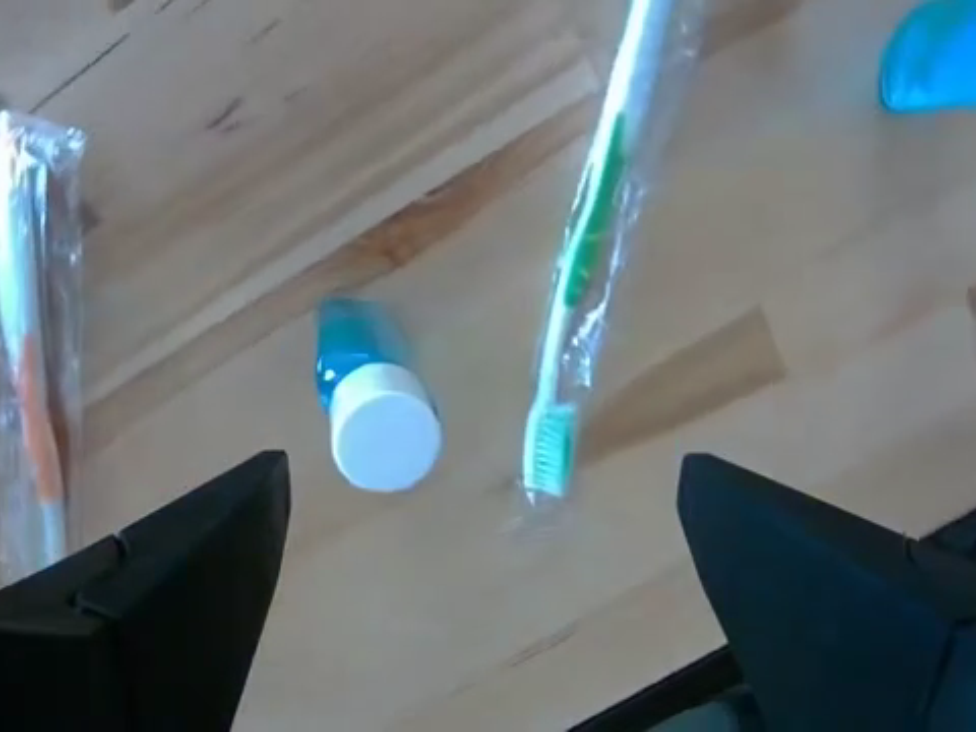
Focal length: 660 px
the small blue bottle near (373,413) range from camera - 5.2in.
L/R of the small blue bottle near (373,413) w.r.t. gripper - Left.
